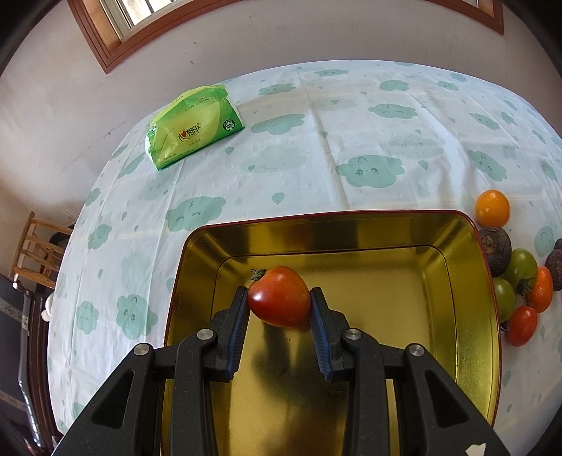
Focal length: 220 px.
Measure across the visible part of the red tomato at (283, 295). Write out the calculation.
True size ≈ 3.1 cm
Opposite edges: (259, 317), (302, 279)
Size in pixels = sqrt((302 - 259)^2 + (317 - 279)^2) = 57 px
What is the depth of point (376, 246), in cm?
14.0
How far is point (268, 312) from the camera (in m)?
0.10
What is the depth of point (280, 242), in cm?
13.9
